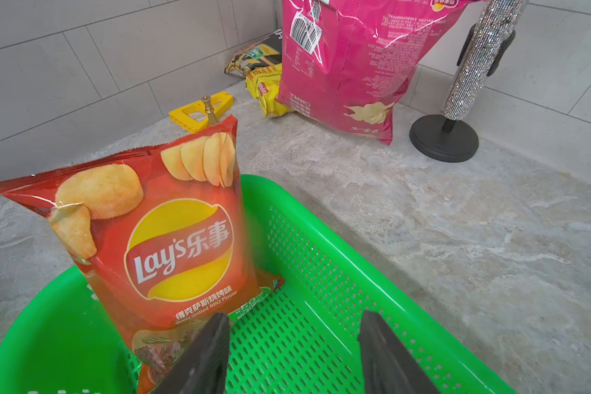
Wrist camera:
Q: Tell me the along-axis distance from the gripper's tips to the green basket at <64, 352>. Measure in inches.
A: roughly 3.0 inches
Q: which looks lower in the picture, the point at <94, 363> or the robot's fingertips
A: the point at <94, 363>
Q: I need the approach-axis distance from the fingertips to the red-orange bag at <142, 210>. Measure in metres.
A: roughly 0.103 metres
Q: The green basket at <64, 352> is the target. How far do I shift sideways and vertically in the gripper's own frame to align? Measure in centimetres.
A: 20.3 centimetres to the left and 14.6 centimetres down
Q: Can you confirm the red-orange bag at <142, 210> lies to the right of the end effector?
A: nope
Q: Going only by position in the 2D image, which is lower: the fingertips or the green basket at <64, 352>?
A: the green basket at <64, 352>
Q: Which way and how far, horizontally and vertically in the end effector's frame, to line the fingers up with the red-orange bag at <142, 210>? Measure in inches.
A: 4.6 inches to the left and 1.0 inches down
